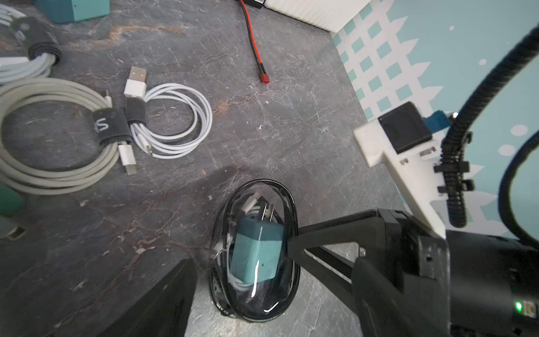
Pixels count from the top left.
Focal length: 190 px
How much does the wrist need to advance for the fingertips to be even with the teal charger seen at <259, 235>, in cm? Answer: 4.4
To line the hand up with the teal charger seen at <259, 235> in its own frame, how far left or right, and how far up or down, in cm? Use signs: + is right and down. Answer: [-1.0, 2.4]
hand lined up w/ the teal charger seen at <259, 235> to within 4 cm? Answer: Yes.
